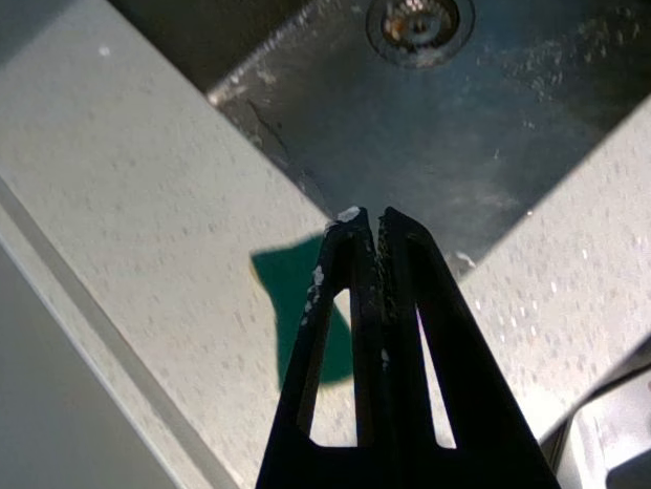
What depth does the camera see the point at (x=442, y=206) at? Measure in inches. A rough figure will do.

27 inches

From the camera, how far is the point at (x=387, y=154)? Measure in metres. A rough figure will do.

0.72 metres

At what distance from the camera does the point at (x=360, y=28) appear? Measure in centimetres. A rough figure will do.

78 centimetres

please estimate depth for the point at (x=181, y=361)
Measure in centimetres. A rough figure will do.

44 centimetres

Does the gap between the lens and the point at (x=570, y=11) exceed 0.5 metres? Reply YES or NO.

YES

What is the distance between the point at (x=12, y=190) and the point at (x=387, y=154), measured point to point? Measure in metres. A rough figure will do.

0.37 metres

